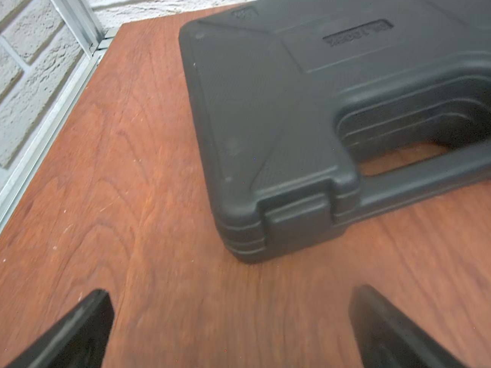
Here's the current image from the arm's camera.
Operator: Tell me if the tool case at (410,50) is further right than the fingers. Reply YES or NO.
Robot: YES
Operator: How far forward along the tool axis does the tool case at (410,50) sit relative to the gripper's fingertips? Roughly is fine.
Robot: About 0.09 m along the axis.
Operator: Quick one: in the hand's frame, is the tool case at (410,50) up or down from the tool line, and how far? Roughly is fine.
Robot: Shift 0.07 m up.
